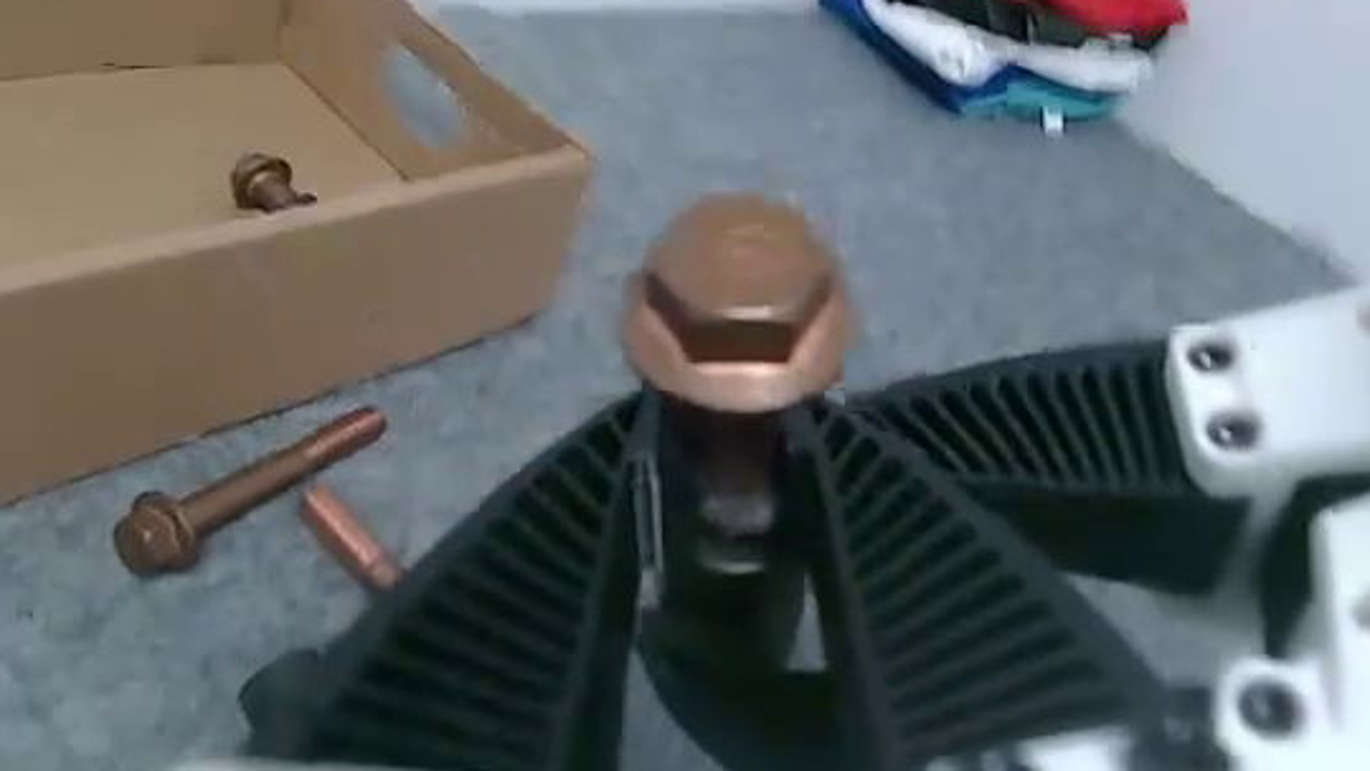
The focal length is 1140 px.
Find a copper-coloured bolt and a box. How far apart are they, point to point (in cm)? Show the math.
Copper-coloured bolt: at (739, 318), depth ≈ 9.6 cm
Box: at (176, 39), depth ≈ 43.2 cm
Offset across the image ≈ 24.2 cm
Depth offset = 43.2 − 9.6 = 33.6 cm
Distance = √(offset across the image² + depth offset²) = √(24.2² + 33.6²) = 41.4 cm
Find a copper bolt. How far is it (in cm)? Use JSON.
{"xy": [158, 538], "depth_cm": 26.5}
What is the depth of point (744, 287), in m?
0.097
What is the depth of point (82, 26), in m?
0.404
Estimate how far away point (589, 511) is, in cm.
10.8
